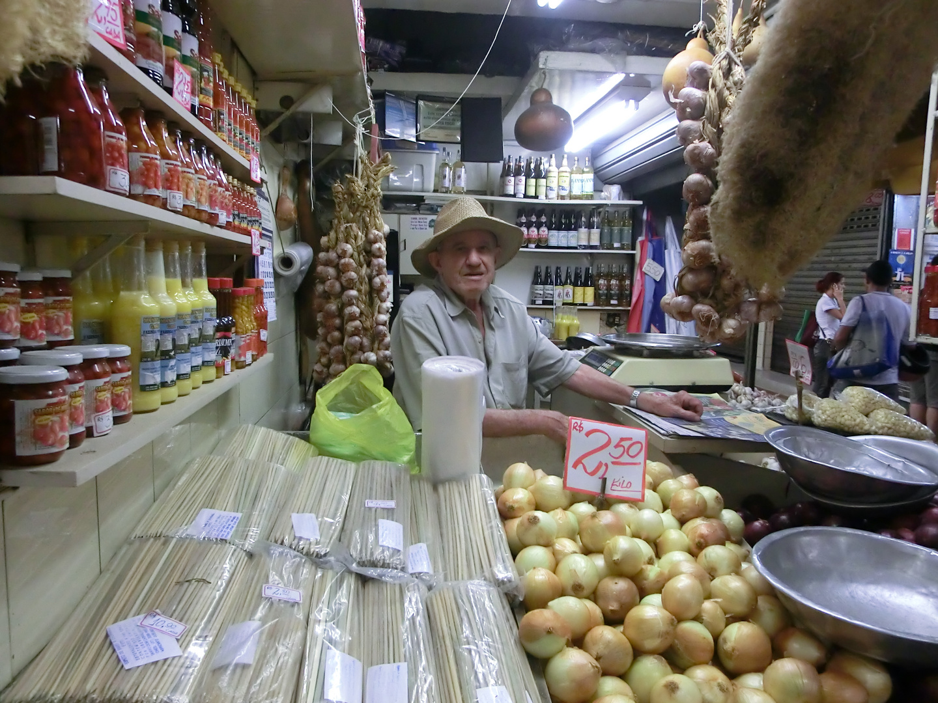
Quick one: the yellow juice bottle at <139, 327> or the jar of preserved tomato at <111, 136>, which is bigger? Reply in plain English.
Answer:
The yellow juice bottle is bigger.
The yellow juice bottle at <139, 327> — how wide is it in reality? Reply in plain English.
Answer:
Around 7 centimeters across.
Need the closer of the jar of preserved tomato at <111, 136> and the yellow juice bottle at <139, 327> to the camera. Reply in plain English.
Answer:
The jar of preserved tomato is the nearer one.
